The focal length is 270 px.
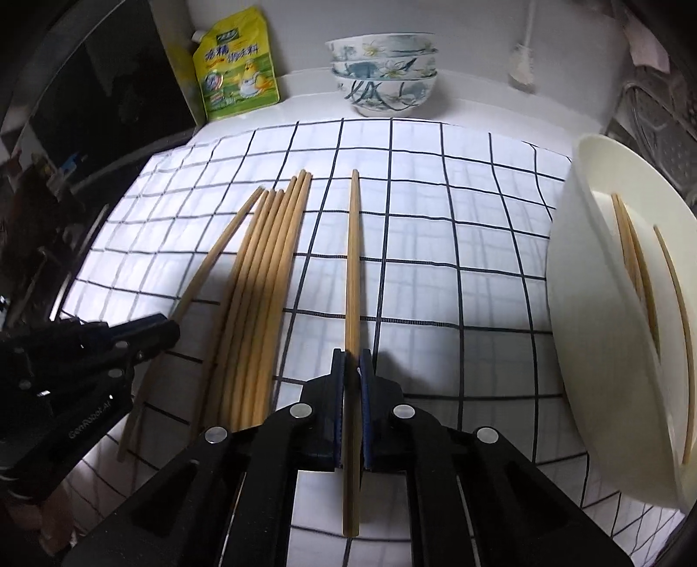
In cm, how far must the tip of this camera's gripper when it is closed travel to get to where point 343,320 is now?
2.9

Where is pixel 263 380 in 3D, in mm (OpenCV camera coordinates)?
(-44, 42, 128)

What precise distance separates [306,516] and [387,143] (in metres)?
0.271

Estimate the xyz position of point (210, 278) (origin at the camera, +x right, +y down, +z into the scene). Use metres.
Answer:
(-0.095, -0.013, 0.165)

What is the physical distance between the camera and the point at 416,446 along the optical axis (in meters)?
0.061

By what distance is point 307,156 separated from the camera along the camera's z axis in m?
0.213

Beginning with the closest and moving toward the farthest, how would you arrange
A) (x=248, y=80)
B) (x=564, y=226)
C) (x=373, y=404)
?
1. (x=373, y=404)
2. (x=564, y=226)
3. (x=248, y=80)

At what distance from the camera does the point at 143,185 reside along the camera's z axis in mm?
231

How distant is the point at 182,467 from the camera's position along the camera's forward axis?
4.9 cm

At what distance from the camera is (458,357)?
12.9 cm

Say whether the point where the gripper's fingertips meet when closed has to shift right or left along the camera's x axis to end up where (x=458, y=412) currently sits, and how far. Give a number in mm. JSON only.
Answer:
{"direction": "right", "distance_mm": 53}

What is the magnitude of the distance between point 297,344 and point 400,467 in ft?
0.291

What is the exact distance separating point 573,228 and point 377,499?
160mm

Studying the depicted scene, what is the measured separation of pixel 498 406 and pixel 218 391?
0.149 m

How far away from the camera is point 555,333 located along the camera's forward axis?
0.380ft

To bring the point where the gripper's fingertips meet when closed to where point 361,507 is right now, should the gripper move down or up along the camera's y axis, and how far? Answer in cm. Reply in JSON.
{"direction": "down", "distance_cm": 6.2}

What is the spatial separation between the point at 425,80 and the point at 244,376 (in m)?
0.294

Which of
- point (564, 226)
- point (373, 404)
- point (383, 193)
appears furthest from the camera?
point (383, 193)

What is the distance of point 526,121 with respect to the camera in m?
0.259

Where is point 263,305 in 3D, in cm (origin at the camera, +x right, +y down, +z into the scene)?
(-5.0, 0.5, 14.9)

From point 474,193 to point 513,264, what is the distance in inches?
2.67

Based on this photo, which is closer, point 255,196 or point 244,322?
point 244,322

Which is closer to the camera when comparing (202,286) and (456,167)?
(202,286)

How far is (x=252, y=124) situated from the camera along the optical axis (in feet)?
0.921

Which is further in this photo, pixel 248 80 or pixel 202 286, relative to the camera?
pixel 248 80

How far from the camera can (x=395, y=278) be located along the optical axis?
15.3 centimetres

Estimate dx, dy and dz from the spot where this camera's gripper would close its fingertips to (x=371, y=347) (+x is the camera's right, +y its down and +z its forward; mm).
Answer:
(10, -11, 6)
